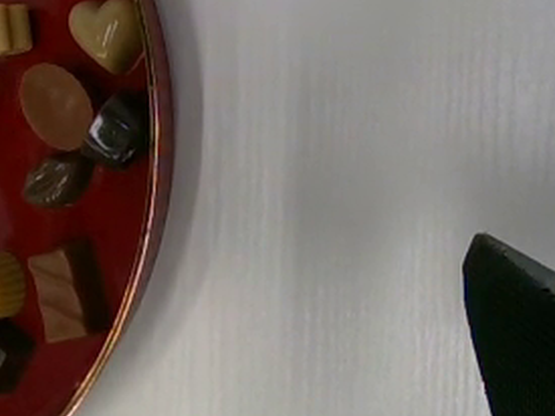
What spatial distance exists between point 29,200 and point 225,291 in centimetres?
8.1

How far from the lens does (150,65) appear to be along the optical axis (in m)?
0.250

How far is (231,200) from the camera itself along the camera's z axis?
272 mm

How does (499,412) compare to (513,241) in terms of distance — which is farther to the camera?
(513,241)

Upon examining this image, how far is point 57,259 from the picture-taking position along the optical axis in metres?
0.280

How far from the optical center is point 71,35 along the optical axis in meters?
0.285

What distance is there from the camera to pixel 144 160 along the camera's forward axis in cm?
27.8

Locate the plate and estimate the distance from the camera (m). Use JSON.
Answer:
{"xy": [158, 104], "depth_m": 0.252}

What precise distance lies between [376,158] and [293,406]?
0.088m

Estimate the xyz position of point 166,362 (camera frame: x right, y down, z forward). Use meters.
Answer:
(-0.040, 0.055, 0.288)

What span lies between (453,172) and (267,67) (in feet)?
0.229

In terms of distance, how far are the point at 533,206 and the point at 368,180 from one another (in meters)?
0.050

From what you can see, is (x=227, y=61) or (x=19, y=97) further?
(x=19, y=97)

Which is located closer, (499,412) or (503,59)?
(499,412)

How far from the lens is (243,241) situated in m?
0.272

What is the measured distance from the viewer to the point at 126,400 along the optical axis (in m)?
0.297

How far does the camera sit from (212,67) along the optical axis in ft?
0.885

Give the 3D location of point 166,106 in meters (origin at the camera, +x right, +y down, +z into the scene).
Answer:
(-0.037, -0.034, 0.262)
